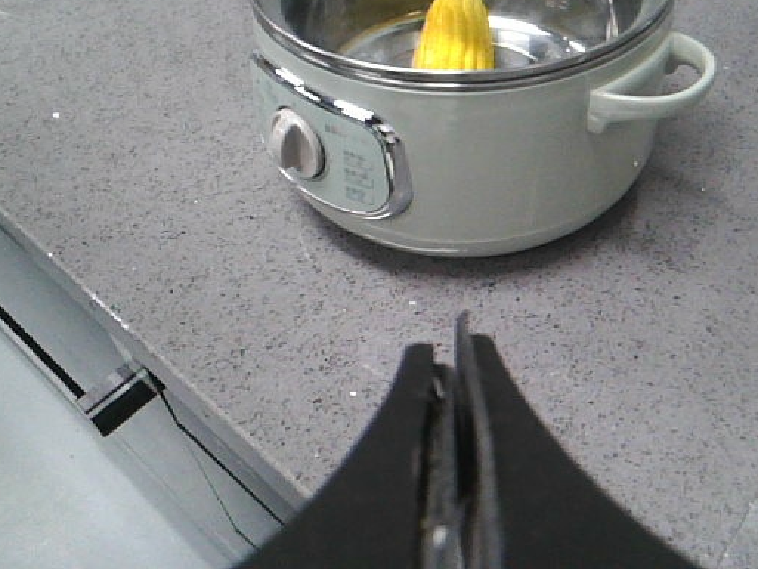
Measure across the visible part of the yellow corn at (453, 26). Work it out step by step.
True size ~ 4.0 cm
Edge pixels: (423, 27), (488, 25)
Size in the image = sqrt((488 - 423)**2 + (27 - 25)**2) = 65 px
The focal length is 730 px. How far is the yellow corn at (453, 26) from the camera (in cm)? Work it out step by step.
Depth = focal length * true size / size in the image = 730 * 4.0 / 65 = 44.9 cm
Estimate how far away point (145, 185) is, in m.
0.487
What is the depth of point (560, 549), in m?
0.063
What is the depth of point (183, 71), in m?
0.583
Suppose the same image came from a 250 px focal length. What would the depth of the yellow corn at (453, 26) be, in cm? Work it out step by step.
Depth = focal length * true size / size in the image = 250 * 4.0 / 65 = 15.4 cm
